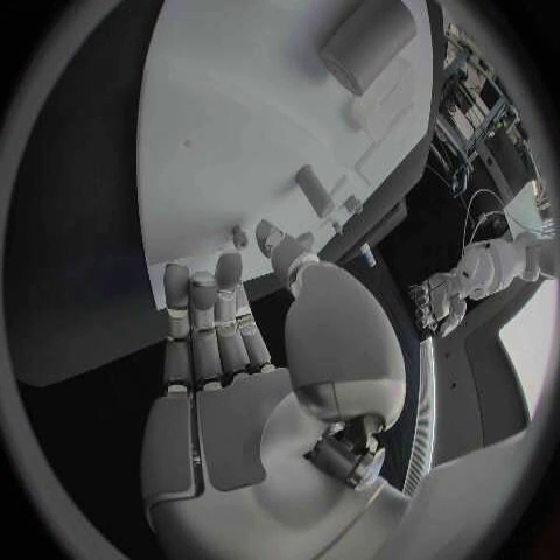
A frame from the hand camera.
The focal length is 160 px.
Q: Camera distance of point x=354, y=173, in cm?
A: 18.2 centimeters
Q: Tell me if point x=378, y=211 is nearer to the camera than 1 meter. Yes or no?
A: yes
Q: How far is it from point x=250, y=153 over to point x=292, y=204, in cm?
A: 8.8 centimeters
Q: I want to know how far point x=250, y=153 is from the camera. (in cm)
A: 9.3 centimeters
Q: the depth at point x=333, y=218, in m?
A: 0.276 meters
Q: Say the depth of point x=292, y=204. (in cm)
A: 17.3 centimeters
